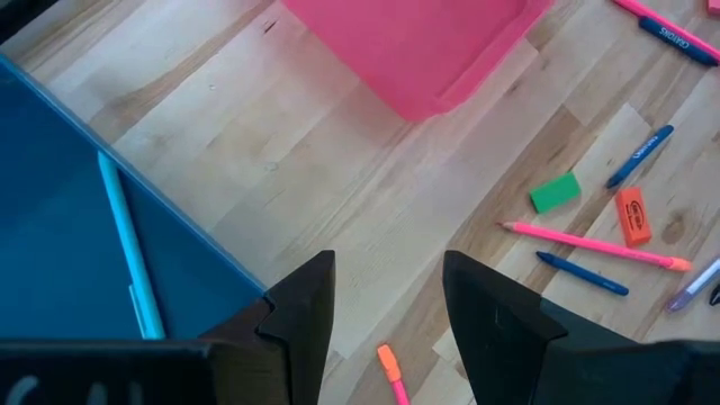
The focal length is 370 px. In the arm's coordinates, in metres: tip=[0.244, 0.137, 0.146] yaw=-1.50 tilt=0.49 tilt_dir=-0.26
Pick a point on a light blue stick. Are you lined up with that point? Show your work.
Light blue stick: pixel (128, 259)
Going straight down, the gripper lands at: (339, 257)
Offset right in the image ≈ -0.138 m
Offset up in the image ≈ 0.000 m
Image right, in the arm's axes = (cos(yaw), sin(yaw)) = (cos(-1.50), sin(-1.50)) = (0.071, -0.997)
Image up, in the arm's axes = (-sin(yaw), cos(yaw)) = (0.997, 0.071)
Move = offset right × image right + offset up × image up = -0.138 × (0.071, -0.997) + 0.000 × (0.997, 0.071) = (-0.010, 0.138) m
New position = tip + move = (0.244, 0.137) + (-0.010, 0.138) = (0.234, 0.275) m
Length of the move = √((-0.010)² + 0.138²) = 0.138 m
Lined up (within 0.02 m)? 0.138 ≥ 0.02, so no
